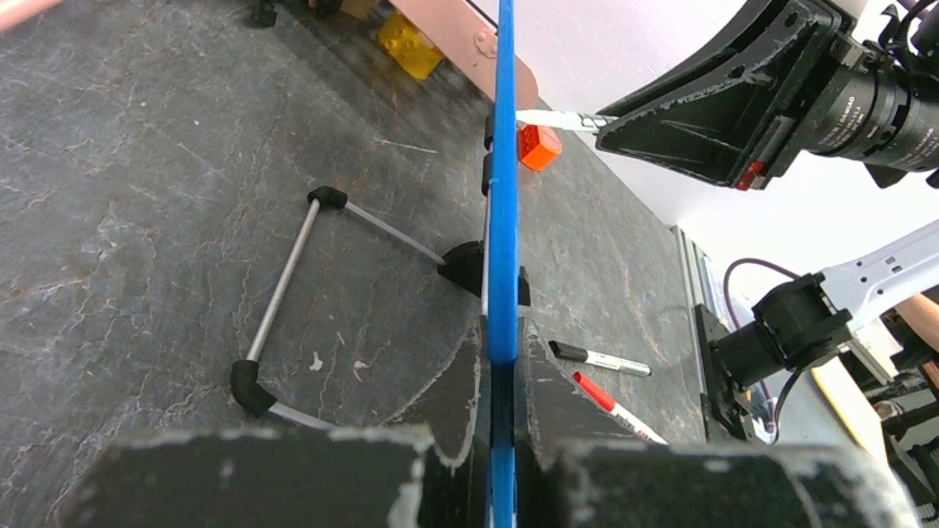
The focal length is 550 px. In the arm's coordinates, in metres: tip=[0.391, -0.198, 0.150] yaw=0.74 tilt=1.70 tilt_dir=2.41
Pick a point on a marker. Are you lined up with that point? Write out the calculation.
Marker: pixel (613, 365)
Where the gripper would land if it went straight down: (288, 508)
Gap right in the picture: about 0.237 m
Gap up in the picture: about 0.193 m
Picture right, in the arm's axes = (cos(yaw), sin(yaw)) = (cos(0.74), sin(0.74)) = (0.738, 0.674)
Picture up, in the arm's axes = (-sin(yaw), cos(yaw)) = (-0.674, 0.738)
Move = gap right * picture right + gap up * picture up = 0.237 * (0.738, 0.674) + 0.193 * (-0.674, 0.738) = (0.045, 0.302) m
New position = tip + move = (0.391, -0.198) + (0.045, 0.302) = (0.436, 0.104) m
Distance to move = sqrt(0.045^2 + 0.302^2) = 0.305 m
Lined up (within 0.02 m)? 0.305 >= 0.02, so no
